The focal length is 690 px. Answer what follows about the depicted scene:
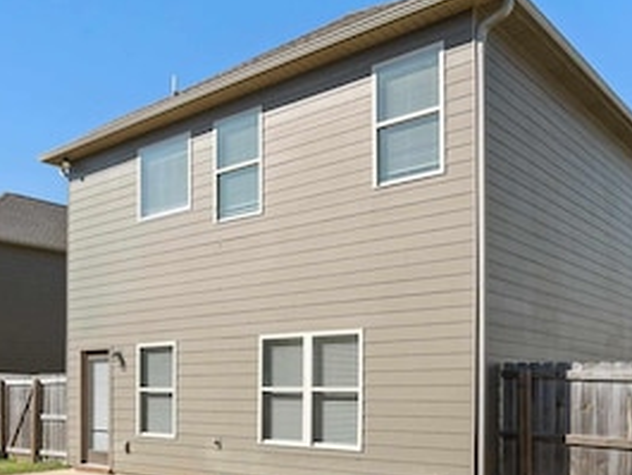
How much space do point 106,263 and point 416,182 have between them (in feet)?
18.1

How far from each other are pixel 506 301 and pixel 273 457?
347 cm

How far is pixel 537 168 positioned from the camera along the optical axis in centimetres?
977

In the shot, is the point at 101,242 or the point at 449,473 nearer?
the point at 449,473

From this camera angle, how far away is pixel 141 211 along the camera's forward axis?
434 inches

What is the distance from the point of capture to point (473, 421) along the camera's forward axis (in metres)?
7.78

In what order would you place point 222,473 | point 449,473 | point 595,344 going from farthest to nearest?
point 595,344, point 222,473, point 449,473

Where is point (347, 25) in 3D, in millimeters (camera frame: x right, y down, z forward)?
(297, -2655, 9539)

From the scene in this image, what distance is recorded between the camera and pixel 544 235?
9879 millimetres

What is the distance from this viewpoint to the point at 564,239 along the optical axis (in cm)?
1052

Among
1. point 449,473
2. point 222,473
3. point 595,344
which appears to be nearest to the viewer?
point 449,473

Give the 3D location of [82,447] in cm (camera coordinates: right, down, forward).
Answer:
(-411, 371, 1134)

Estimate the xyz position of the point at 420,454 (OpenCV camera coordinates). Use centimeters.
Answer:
(115, 248, 798)

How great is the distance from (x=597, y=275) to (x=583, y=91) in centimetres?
278

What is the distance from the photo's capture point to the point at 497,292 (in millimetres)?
8386

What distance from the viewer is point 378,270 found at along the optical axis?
862cm

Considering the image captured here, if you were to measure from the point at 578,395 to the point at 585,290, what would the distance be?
362 cm

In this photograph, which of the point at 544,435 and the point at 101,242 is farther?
the point at 101,242

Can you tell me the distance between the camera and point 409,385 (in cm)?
817

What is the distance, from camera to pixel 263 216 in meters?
9.65

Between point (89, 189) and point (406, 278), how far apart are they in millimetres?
6203

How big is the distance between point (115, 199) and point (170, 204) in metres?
1.32

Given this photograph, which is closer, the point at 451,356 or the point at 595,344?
the point at 451,356
